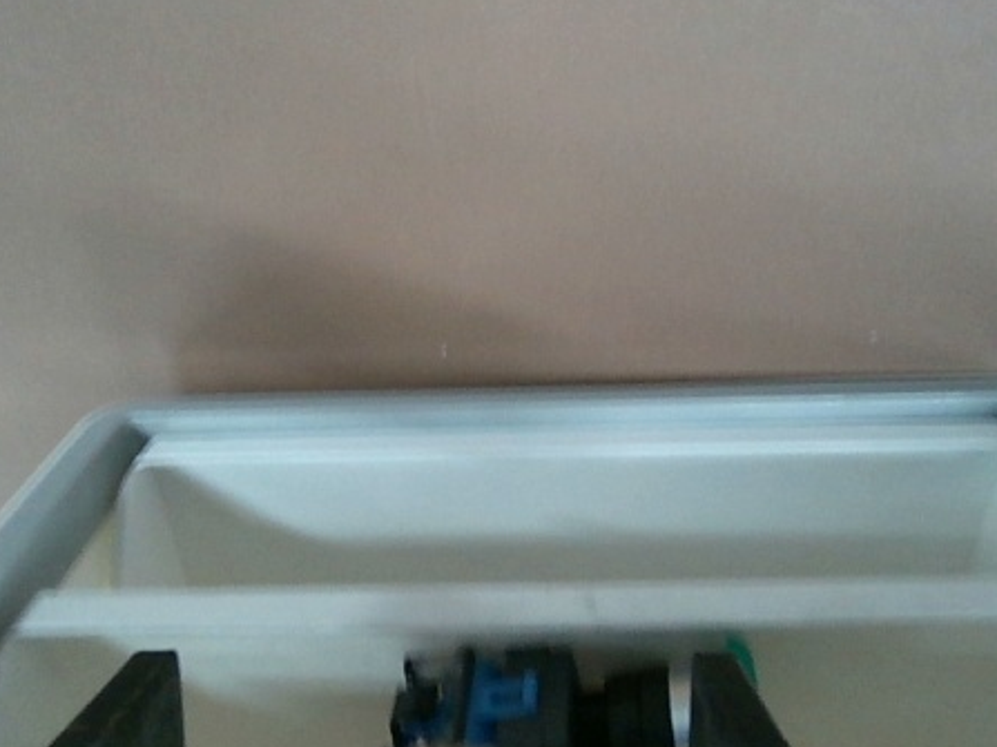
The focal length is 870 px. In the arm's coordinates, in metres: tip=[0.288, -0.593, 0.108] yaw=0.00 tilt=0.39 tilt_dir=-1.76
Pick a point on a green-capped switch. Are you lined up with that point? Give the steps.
Green-capped switch: at (540, 741)
Going straight down, the gripper lands at: (436, 701)
Gap right in the picture ≈ 0.020 m
Gap up in the picture ≈ -0.013 m
Picture right, in the arm's axes = (cos(yaw), sin(yaw)) = (cos(0.00), sin(0.00)) = (1.000, 0.000)
Picture up, in the arm's axes = (-sin(yaw), cos(yaw)) = (0.000, 1.000)
Move = gap right × picture right + gap up × picture up = 0.020 × (1.000, 0.000) + (-0.013) × (0.000, 1.000) = (0.020, -0.013) m
Target = tip + move = (0.288, -0.593) + (0.020, -0.013) = (0.308, -0.606) m
Length of the move = √(0.020² + (-0.013)²) = 0.024 m
Lined up (within 0.02 m)? 0.024 ≥ 0.02, so no
